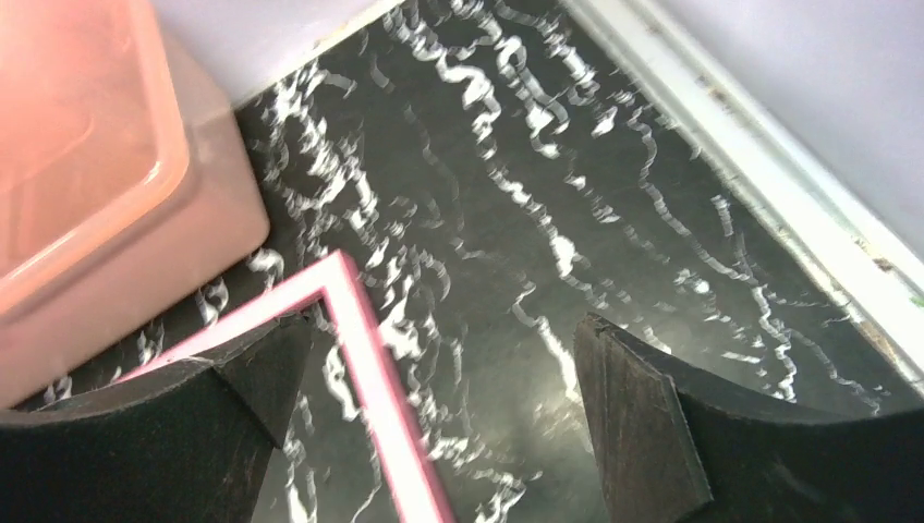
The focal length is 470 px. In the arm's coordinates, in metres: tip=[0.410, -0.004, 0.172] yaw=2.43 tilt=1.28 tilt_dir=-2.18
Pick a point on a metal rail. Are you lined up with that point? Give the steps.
Metal rail: pixel (763, 163)
Where the gripper would land if lowered vertically: (530, 389)
Offset right in the picture ≈ 0.157 m
Offset up in the picture ≈ 0.132 m
Picture right, in the arm's axes = (cos(yaw), sin(yaw)) = (cos(2.43), sin(2.43)) = (-0.757, 0.653)
Picture up, in the arm's axes = (-sin(yaw), cos(yaw)) = (-0.653, -0.757)
Move = offset right × picture right + offset up × picture up = 0.157 × (-0.757, 0.653) + 0.132 × (-0.653, -0.757) = (-0.205, 0.003) m
Target = tip + move = (0.410, -0.004) + (-0.205, 0.003) = (0.205, -0.001) m
Length of the move = √((-0.205)² + 0.003²) = 0.205 m
Lined up (within 0.02 m)? 0.205 ≥ 0.02, so no
